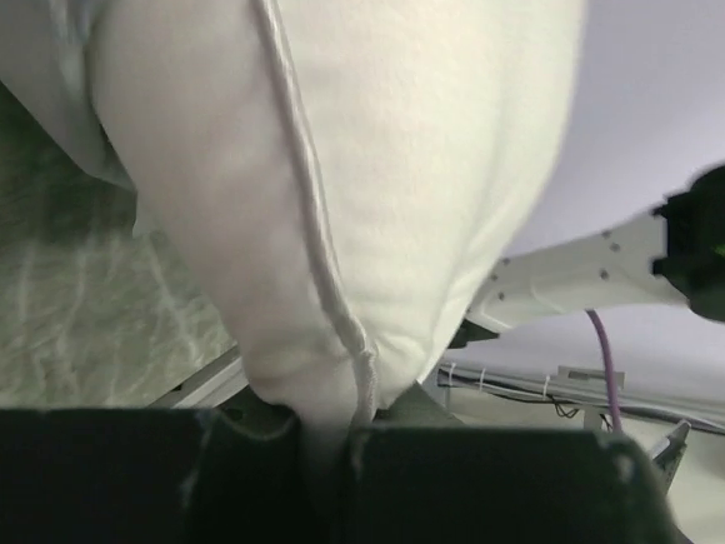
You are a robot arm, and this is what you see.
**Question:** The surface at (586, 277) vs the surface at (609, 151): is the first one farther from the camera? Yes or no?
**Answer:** No.

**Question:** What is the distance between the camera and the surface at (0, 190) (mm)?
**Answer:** About 220mm.

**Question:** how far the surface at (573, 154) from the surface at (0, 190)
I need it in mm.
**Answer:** About 691mm.

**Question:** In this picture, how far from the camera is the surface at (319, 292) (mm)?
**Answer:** About 91mm.

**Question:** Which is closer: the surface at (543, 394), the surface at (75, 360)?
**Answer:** The surface at (75, 360).

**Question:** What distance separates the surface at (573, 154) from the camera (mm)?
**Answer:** About 707mm.

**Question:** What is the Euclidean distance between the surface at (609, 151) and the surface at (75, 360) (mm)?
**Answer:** About 695mm.

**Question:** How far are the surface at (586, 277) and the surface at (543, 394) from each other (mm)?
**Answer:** About 460mm.

